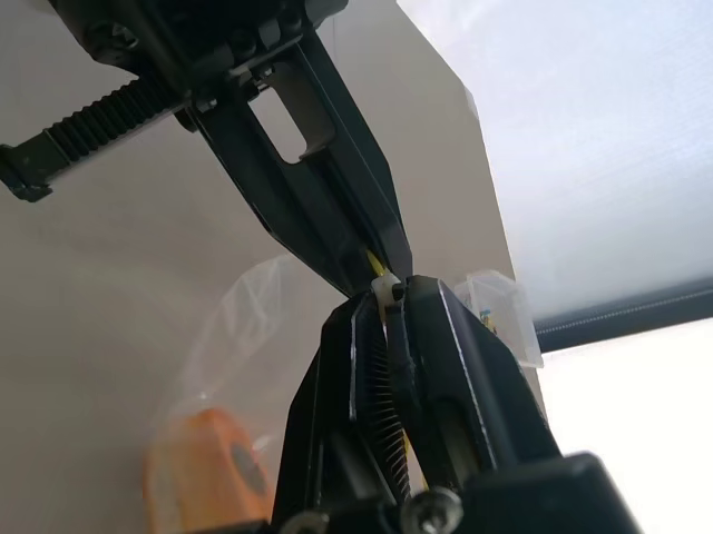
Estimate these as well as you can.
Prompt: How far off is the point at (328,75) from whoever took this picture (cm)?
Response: I'd estimate 11.0 cm.

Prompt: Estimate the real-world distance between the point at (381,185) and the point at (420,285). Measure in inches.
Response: Looks like 1.7 in.

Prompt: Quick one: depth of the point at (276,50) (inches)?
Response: Looks like 4.1 in.

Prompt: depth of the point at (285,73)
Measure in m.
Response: It's about 0.111 m away.

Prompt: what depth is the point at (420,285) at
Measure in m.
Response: It's roughly 0.084 m from the lens.

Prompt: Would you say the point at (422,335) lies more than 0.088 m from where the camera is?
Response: no

